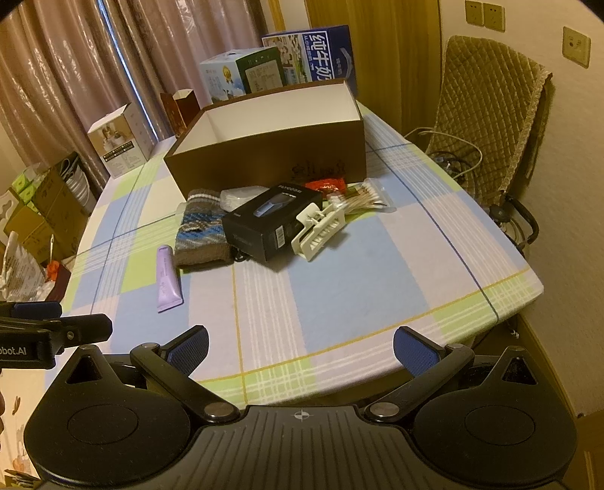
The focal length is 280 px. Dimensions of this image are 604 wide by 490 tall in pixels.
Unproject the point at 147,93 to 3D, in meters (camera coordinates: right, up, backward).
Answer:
(-0.868, 0.941, -1.206)

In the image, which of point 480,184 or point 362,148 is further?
point 480,184

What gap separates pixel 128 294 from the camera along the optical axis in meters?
0.404

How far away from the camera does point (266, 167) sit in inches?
17.60

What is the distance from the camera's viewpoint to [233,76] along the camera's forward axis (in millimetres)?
586

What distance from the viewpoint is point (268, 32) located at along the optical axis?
46.41 inches

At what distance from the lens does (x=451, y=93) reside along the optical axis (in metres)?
0.758

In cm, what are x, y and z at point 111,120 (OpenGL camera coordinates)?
(-52.8, 39.2, -57.9)

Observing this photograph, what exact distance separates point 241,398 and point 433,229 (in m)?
0.330

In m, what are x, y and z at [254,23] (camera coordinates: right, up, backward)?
(-0.260, 1.305, -1.120)

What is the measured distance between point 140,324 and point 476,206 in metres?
0.543

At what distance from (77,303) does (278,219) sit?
17.06 inches

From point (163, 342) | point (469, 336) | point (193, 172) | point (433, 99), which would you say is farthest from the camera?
point (433, 99)

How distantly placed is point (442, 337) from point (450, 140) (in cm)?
90.4

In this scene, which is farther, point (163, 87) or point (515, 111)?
point (163, 87)

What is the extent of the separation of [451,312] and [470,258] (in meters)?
0.088

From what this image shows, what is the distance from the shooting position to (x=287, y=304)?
34.1 centimetres

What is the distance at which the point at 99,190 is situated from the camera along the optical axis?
1.449 meters

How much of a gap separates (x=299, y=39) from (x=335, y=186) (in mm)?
515

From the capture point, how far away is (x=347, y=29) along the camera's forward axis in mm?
557

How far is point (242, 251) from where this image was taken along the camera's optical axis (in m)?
0.376

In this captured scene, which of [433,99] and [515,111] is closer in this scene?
[515,111]

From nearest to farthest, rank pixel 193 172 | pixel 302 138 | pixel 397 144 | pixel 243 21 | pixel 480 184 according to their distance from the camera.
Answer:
pixel 302 138, pixel 193 172, pixel 397 144, pixel 480 184, pixel 243 21
